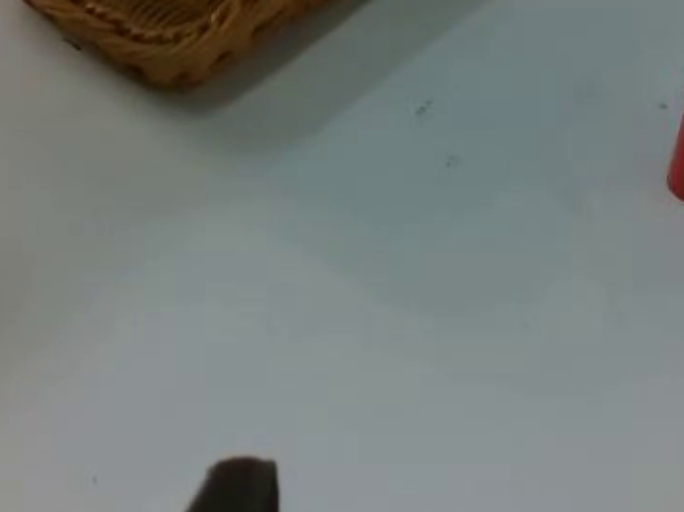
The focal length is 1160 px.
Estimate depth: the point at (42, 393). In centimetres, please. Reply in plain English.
The estimated depth of the point at (42, 393) from the camera is 46.0 cm.

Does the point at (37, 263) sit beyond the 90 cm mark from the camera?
no

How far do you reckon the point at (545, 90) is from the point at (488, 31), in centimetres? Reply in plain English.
The point at (545, 90) and the point at (488, 31) are 5.1 cm apart.

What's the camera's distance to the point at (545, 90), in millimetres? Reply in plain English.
Looking through the camera, the point at (545, 90) is about 563 mm away.

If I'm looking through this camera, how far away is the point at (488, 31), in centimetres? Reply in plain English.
The distance from the camera to the point at (488, 31) is 59.2 cm.

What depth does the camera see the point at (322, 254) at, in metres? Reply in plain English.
Looking through the camera, the point at (322, 254) is about 0.501 m away.

